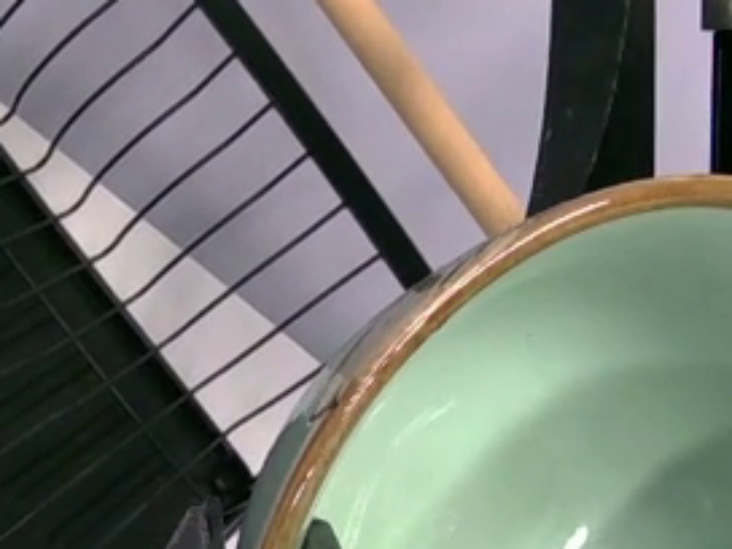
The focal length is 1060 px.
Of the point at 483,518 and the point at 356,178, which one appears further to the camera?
the point at 356,178

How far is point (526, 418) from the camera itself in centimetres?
16.6

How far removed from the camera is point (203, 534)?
5.06 inches

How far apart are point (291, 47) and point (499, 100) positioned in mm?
116

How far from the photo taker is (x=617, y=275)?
0.487ft

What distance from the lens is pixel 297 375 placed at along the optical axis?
0.663 m

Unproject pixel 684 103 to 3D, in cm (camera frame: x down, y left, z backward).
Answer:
(-8.8, -16.6, -57.5)

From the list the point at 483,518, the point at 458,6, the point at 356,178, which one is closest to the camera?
the point at 483,518

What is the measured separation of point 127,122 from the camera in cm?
59.9

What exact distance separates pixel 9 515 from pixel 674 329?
34.4 cm

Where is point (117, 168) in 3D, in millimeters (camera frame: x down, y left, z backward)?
(-60, 144, -613)

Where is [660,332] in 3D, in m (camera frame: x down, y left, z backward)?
(0.009, -0.044, -0.159)

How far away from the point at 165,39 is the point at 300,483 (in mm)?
460

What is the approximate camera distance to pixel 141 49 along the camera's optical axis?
0.564m

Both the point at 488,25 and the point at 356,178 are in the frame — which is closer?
the point at 356,178

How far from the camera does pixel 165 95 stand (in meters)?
0.587

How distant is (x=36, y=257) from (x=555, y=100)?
0.340 metres

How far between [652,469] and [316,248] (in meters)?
0.493

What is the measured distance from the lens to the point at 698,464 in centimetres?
17.1

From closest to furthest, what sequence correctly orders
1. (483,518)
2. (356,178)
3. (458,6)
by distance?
1. (483,518)
2. (356,178)
3. (458,6)

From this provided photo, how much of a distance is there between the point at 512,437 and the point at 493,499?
1.1 centimetres

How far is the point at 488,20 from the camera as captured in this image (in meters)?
0.567
